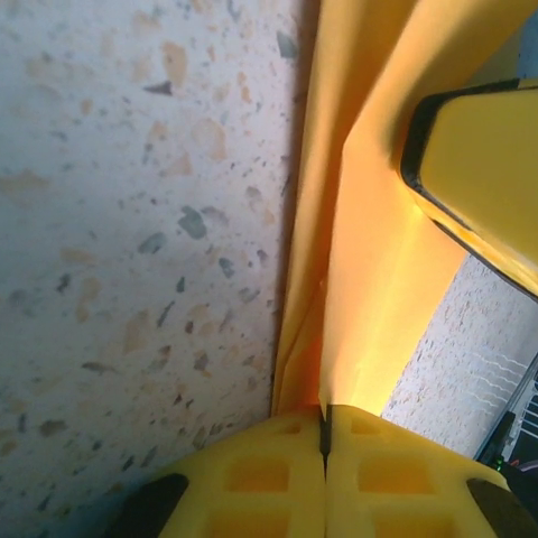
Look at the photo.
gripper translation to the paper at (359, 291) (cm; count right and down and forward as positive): 0.7, -2.7, 1.2
